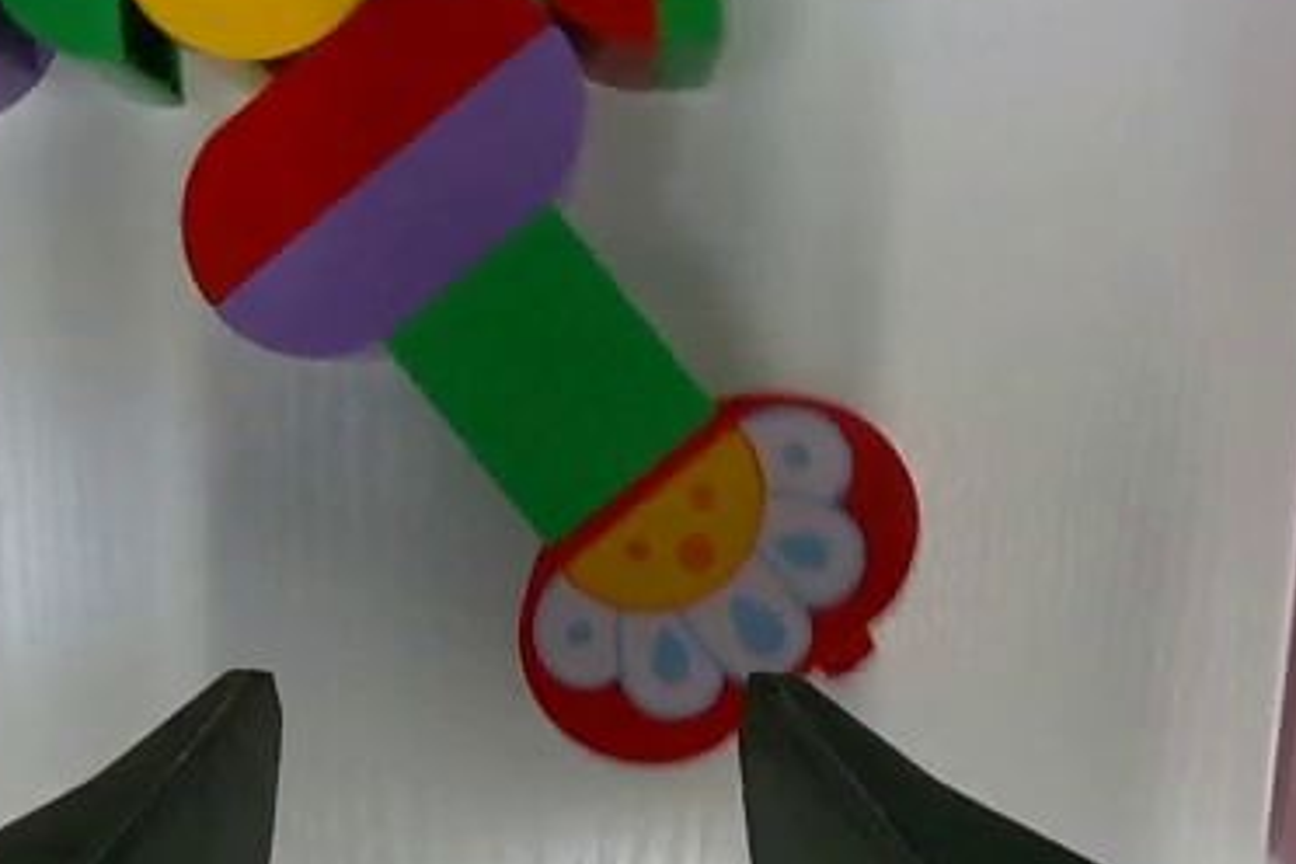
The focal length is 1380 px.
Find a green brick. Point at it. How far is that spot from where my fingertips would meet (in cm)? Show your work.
Where the fingertips would meet: at (504, 721), depth ≈ 14.9 cm
Green brick: at (562, 391), depth ≈ 19.6 cm
Forward = object depth − fingertip depth = 19.6 − 14.9 = 4.7 cm
Right of the fingertips ≈ 0.7 cm
Down from the fingertips ≈ -4.0 cm
Total distance = √(forward² + right² + down²) = √(4.7² + 0.7² + (-4.0)²) = 6.2 cm
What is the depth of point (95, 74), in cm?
22.4
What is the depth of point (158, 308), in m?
0.23
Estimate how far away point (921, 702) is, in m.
0.23
